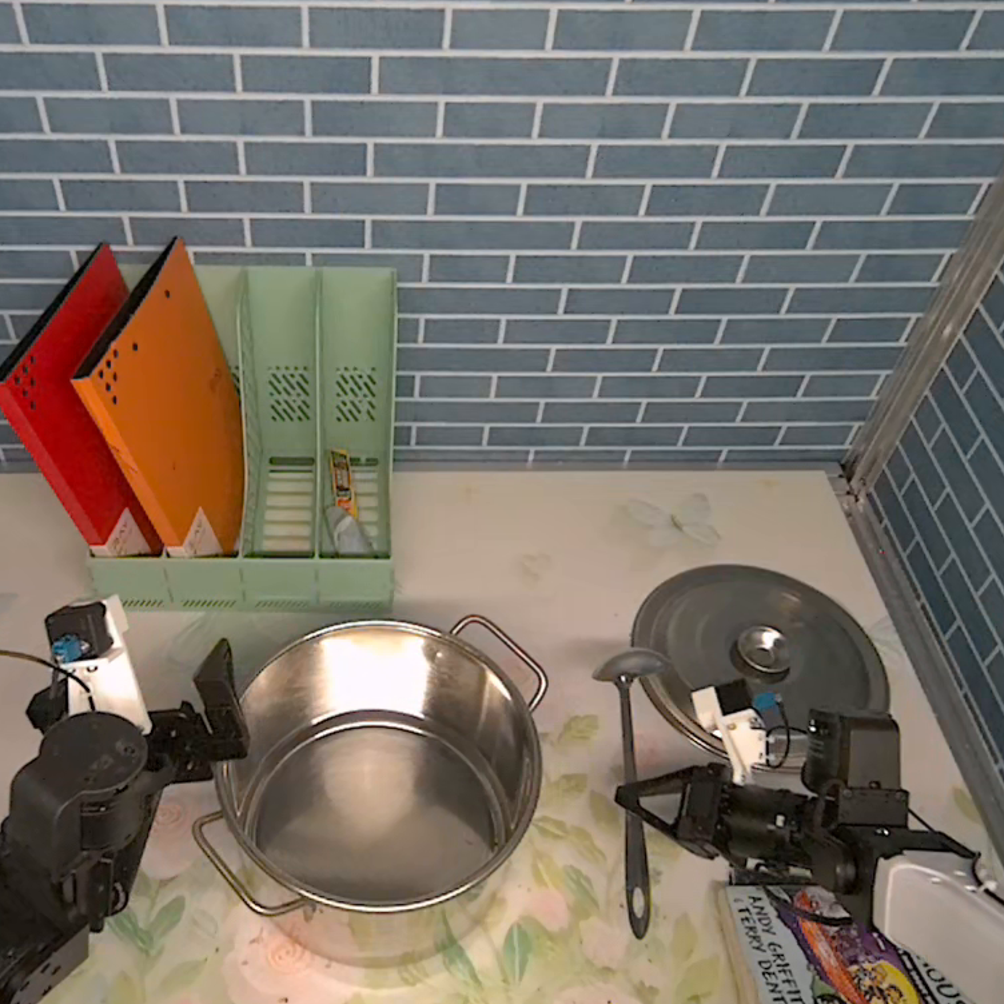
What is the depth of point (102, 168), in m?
0.96
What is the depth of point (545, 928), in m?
0.88
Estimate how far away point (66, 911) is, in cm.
53.5
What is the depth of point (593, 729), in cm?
100.0
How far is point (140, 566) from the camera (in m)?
1.06
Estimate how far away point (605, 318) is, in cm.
109.9
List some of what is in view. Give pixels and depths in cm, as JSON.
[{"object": "small item in organizer", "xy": [350, 532], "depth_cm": 114.7}, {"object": "green file organizer", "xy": [315, 354], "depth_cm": 110.6}, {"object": "orange folder", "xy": [162, 389], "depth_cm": 90.9}, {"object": "red folder", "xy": [36, 381], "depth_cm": 90.6}]
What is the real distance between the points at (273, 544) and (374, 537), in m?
0.12
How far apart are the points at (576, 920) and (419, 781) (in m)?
0.19
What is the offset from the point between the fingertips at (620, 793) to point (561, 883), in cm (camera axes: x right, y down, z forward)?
-4.3, 9.2, 3.9
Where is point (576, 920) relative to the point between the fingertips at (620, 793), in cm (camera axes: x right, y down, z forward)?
-3.5, 11.6, 1.4
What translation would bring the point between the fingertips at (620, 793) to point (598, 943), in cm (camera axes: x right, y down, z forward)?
-1.7, 13.3, 0.6
